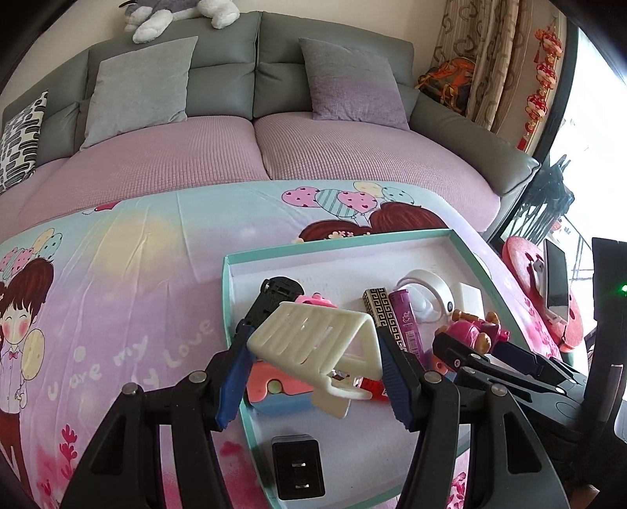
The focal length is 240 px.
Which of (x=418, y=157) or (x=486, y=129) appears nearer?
(x=418, y=157)

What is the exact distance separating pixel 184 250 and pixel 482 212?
0.827 metres

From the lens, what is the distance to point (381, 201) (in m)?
0.362

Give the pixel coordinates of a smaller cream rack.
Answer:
(317, 336)

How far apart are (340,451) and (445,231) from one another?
28.5 centimetres

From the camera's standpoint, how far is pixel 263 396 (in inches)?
5.86

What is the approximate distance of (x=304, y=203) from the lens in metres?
0.328

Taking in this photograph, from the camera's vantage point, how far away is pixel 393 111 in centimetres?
73.6

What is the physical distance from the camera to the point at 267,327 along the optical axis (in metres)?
0.108

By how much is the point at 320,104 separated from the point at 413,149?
333mm

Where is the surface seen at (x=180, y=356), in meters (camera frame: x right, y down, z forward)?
(-0.112, 0.074, 0.174)

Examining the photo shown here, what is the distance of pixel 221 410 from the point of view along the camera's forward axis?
6.5 centimetres

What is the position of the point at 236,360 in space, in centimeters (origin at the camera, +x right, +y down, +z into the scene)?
(-3.0, 3.6, 8.7)

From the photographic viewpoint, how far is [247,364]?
98 mm

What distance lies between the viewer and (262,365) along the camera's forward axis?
16.3 cm

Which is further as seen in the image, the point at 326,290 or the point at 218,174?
the point at 218,174

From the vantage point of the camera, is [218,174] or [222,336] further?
[218,174]

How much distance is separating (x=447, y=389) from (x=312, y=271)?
7.54 inches
